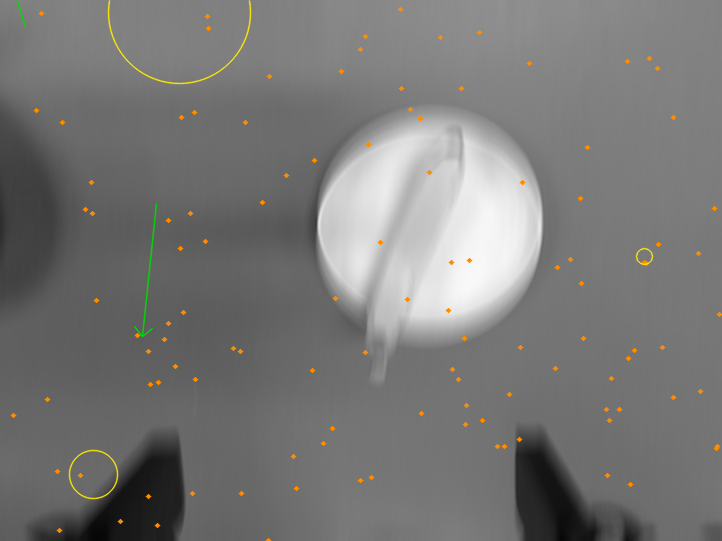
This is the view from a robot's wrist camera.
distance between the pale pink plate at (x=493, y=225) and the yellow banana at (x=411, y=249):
0.079 m.
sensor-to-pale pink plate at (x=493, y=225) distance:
0.505 m.
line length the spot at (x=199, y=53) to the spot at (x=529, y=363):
0.422 m.
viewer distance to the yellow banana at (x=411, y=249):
0.492 m.
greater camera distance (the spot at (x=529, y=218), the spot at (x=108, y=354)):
The spot at (x=108, y=354).
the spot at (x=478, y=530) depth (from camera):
0.656 m.
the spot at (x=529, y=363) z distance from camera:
0.566 m.
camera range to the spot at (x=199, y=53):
0.471 m.
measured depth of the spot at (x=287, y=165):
0.504 m.
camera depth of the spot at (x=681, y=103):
0.458 m.
